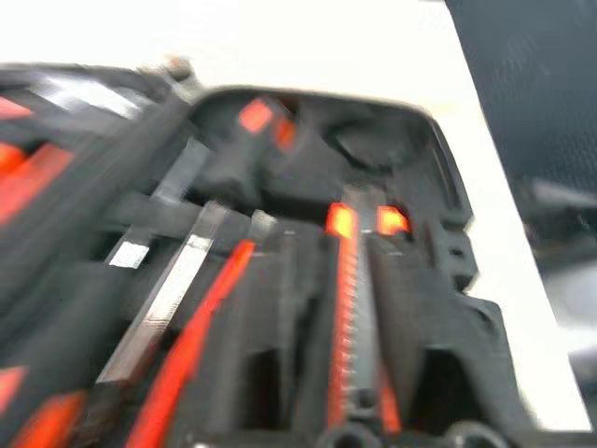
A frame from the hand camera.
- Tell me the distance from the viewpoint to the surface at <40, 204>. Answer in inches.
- 5 in.
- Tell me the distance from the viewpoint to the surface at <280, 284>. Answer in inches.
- 3 in.
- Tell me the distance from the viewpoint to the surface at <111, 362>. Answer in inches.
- 4 in.
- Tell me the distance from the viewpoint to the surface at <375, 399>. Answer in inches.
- 3 in.
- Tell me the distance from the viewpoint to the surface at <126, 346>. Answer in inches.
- 4 in.
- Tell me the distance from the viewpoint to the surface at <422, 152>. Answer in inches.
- 7 in.
